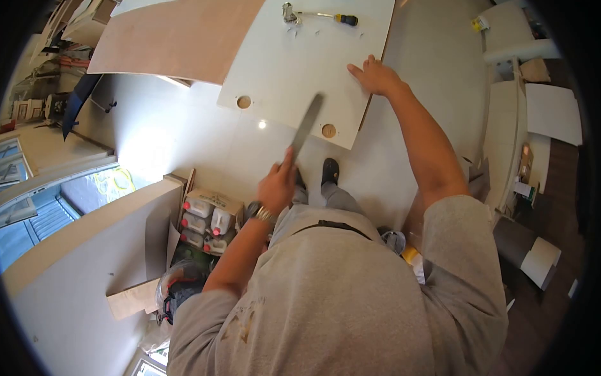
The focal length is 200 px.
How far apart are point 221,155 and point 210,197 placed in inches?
11.12

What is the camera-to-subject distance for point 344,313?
0.628 ft

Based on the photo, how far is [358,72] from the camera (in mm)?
377

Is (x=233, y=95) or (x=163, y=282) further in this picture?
(x=163, y=282)

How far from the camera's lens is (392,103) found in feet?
1.04

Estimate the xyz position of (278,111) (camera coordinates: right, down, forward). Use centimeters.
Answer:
(-5.1, -18.1, 44.2)

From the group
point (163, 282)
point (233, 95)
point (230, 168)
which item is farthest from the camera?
point (230, 168)

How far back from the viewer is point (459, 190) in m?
0.21

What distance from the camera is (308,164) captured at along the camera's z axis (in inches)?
50.20

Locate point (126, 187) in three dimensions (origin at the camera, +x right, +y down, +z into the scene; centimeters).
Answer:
(-157.8, -0.7, 127.1)

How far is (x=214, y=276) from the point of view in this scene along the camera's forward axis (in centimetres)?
34.7

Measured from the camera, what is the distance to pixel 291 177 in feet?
1.53

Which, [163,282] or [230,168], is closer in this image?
[163,282]

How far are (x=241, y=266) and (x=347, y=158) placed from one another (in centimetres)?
106.1

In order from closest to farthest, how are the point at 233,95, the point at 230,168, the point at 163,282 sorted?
the point at 233,95
the point at 163,282
the point at 230,168

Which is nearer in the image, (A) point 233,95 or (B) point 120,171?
(A) point 233,95

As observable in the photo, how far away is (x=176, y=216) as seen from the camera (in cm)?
117.1

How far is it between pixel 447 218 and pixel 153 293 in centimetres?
128.1

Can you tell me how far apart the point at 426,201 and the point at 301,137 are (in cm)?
31.0

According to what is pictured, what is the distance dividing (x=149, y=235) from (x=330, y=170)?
3.940ft

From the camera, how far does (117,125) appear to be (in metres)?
1.12

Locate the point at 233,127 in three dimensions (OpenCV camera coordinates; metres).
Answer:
(-0.421, -0.381, 1.147)

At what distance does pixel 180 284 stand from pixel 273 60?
119.2 centimetres
